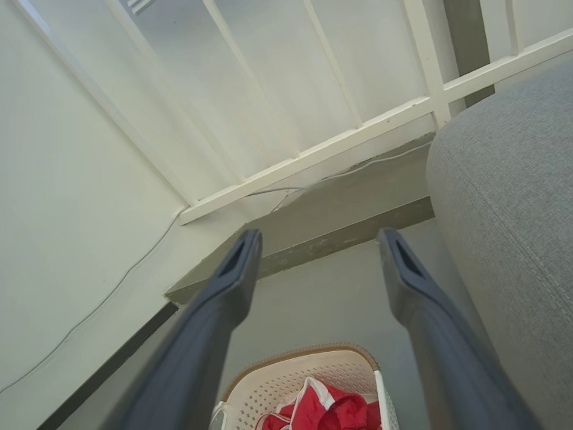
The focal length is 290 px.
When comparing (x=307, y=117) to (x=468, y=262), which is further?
(x=307, y=117)

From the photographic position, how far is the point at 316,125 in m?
1.029

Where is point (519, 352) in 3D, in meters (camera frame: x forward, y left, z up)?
(0.234, -0.202, -0.119)

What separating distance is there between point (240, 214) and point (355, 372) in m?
0.768

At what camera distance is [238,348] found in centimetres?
76.6

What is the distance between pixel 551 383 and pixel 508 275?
3.49 inches

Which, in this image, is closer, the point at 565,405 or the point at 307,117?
the point at 565,405

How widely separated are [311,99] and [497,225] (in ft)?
2.701

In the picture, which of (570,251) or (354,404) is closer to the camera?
(570,251)

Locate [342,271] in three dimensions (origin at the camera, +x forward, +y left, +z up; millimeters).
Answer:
(772, -150, -150)

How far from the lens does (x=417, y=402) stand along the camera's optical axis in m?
0.454

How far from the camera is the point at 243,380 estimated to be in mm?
517

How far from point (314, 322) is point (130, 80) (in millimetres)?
851

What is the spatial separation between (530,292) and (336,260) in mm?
604

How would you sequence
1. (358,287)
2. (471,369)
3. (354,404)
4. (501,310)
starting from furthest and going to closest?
1. (358,287)
2. (354,404)
3. (501,310)
4. (471,369)

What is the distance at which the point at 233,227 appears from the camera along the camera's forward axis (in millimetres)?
1132

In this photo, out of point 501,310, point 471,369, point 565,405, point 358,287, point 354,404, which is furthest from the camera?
point 358,287

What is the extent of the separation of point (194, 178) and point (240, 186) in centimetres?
19.5

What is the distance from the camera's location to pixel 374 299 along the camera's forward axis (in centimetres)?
65.4

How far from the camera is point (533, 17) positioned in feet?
1.992

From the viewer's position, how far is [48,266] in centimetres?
85.1

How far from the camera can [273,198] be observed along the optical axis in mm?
1194

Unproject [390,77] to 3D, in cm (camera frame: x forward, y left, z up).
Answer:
(90.4, -33.4, 43.9)
